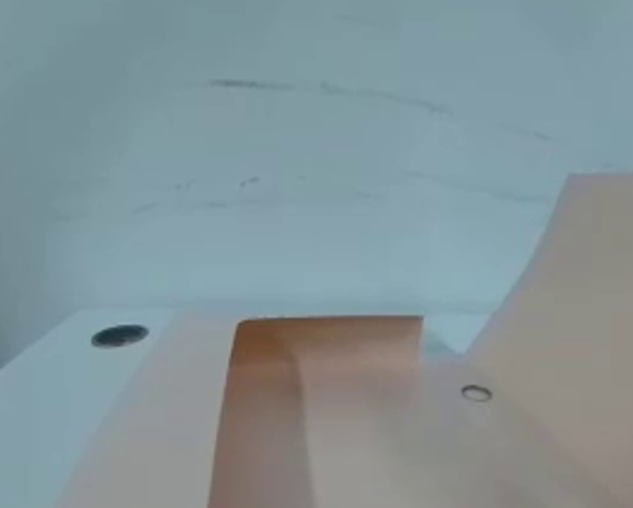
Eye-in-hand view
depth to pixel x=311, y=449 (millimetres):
233
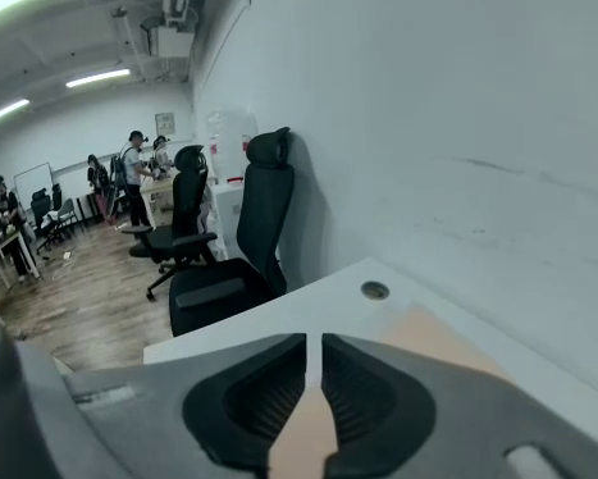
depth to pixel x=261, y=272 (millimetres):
829
